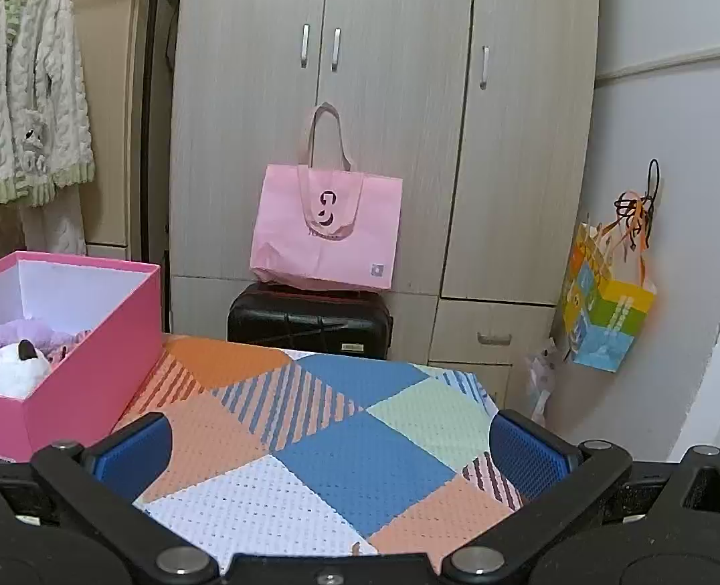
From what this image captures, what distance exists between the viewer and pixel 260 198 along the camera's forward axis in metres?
1.173

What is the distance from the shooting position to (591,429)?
40.64 inches

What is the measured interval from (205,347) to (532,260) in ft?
3.103

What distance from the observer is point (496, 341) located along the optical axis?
1341mm

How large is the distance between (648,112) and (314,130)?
76.6 centimetres

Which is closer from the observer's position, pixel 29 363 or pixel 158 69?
pixel 29 363

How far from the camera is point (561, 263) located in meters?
1.270

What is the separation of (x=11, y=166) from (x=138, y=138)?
1.352ft

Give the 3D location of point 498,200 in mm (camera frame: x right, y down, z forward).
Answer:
(346, -230, 1205)

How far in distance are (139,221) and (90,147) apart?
27.9cm

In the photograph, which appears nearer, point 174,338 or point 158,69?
point 174,338

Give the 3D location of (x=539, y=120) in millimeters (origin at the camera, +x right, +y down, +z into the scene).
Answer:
(450, -426, 1138)

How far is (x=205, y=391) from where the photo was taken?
0.497 m

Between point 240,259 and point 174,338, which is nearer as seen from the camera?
point 174,338

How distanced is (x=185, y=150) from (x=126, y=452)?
1155 mm

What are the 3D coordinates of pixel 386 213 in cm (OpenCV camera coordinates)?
(5.9, -17.4, 109.2)

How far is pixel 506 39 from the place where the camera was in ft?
3.499

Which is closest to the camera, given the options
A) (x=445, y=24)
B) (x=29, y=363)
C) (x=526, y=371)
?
(x=29, y=363)

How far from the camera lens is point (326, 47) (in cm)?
106.1

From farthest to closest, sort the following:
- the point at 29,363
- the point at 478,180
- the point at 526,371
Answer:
1. the point at 526,371
2. the point at 478,180
3. the point at 29,363

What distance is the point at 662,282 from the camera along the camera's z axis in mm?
813

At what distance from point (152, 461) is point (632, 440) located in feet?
3.193

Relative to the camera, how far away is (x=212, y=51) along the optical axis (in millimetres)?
1048
